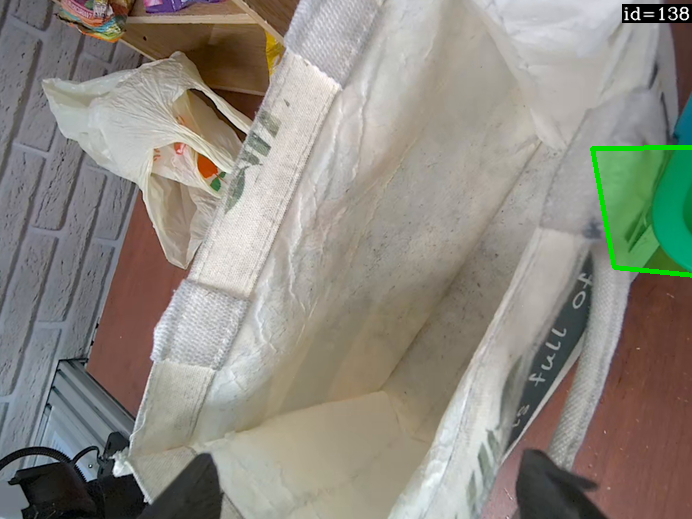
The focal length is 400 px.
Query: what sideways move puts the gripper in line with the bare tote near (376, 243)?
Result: 0.9cm right
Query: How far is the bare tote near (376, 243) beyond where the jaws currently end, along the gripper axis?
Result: 18.5cm
